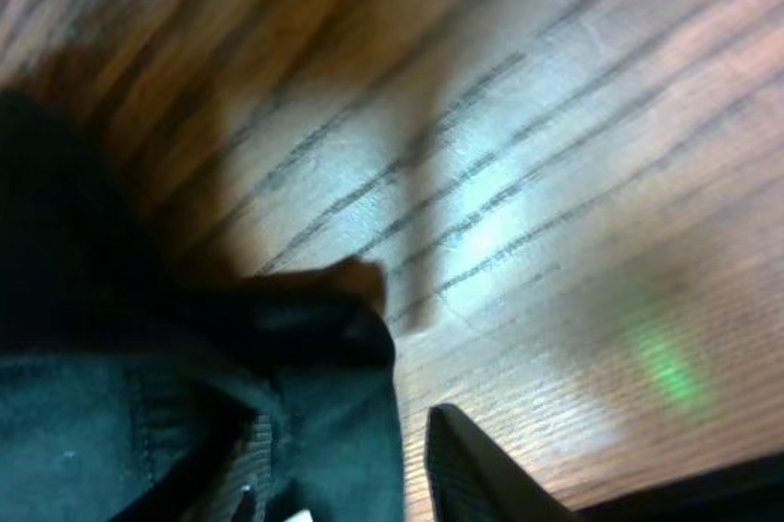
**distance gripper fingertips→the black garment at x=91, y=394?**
5.1 centimeters

